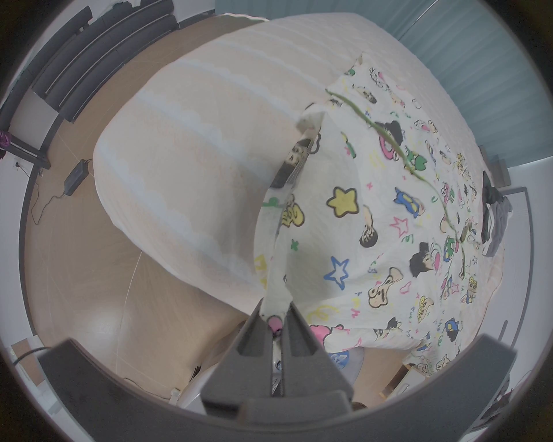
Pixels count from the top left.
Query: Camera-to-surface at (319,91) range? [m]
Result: Around 0.15 m.
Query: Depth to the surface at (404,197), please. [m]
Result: Around 0.14 m.
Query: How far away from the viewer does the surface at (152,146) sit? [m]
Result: Around 0.11 m.
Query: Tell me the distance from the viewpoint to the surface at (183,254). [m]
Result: Around 0.12 m.
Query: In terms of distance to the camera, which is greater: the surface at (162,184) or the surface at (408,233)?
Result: The surface at (408,233).
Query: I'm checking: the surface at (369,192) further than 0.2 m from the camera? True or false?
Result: False.
